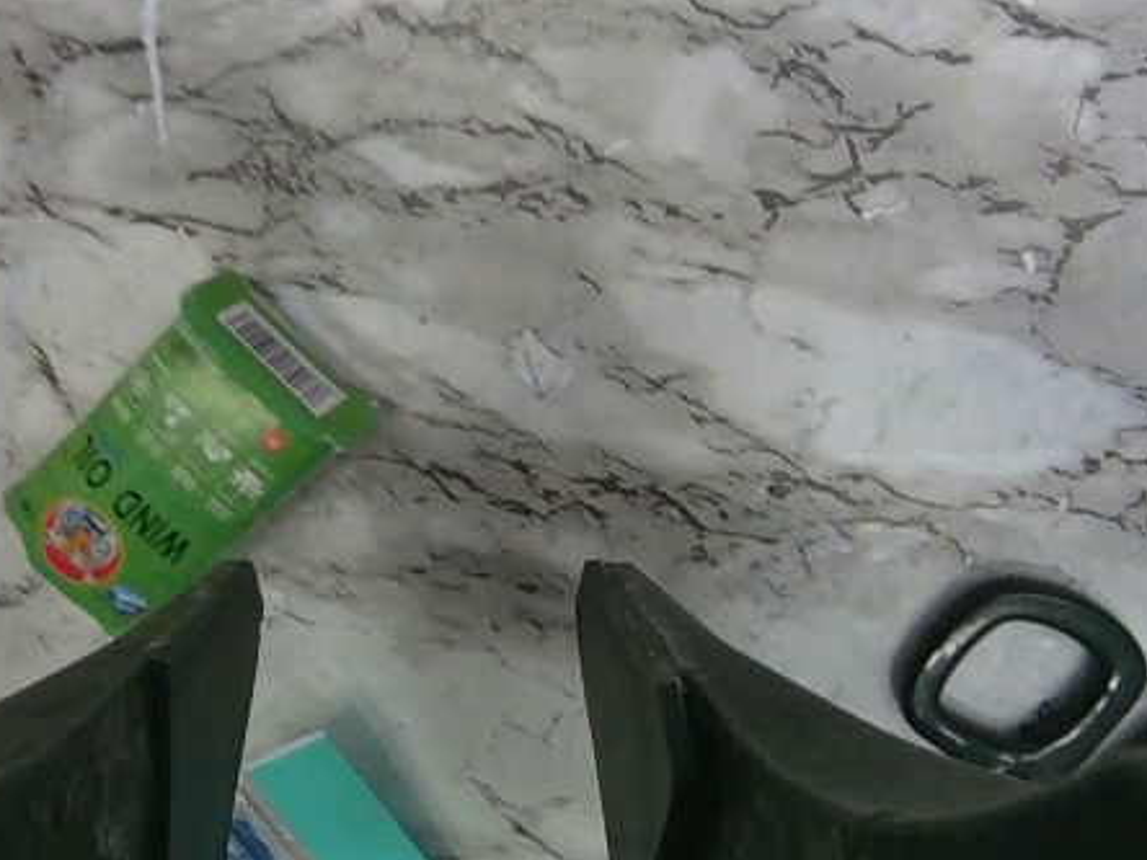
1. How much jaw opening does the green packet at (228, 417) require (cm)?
3.0 centimeters.
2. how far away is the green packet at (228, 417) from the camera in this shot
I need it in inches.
6.1 inches.
